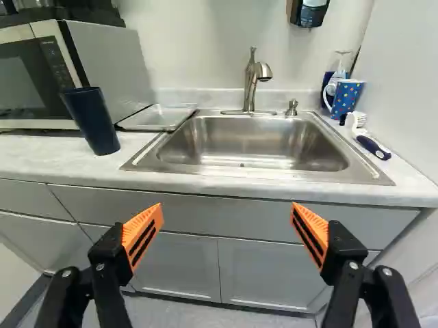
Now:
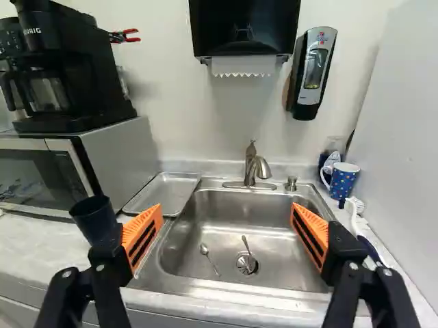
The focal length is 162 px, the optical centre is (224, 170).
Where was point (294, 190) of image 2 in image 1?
[295, 114]
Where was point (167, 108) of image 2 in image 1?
[159, 25]
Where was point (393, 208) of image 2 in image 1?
[397, 102]
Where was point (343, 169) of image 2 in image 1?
[348, 81]
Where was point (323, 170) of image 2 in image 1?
[326, 91]
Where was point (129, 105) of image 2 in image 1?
[117, 13]
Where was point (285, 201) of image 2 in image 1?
[285, 127]
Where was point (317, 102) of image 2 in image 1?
[324, 3]
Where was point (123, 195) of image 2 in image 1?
[117, 111]
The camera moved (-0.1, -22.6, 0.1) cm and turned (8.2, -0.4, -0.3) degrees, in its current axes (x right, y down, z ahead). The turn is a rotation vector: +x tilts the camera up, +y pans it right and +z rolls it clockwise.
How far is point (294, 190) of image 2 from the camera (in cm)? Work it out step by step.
In image 1: (295, 114)
Lens distortion: small
Without the rotation = (295, 114) rotated by (-8.2, 0.4, 0.3) degrees = (294, 139)
Disparity in y = 139 − 190 = -51 px
Pixels from centre = 139 − 170 = -31 px
Depth = (focal length × move down − pixels from centre × move ahead) / disparity = (162 × (-22.6) − (-31) × 0.1) / (-51) = (-3661.2 − (-3.1)) / (-51) = -3658.1 / (-51) = 71.7 cm
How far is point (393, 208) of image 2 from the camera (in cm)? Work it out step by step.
In image 1: (397, 102)
Lens distortion: too large to triangulate
Estimated depth ≈ 44.1 cm
